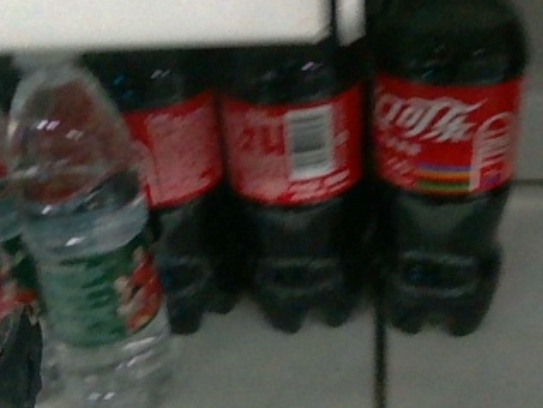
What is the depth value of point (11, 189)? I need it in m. The depth is 0.329 m.
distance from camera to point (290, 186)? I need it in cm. Somewhere near 36.5 cm.
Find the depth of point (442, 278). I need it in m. It's roughly 0.388 m from the lens.
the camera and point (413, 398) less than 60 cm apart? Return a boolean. true
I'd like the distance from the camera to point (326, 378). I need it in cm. Somewhere near 40.2 cm.
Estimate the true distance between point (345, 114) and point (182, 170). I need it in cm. approx 9.3 cm
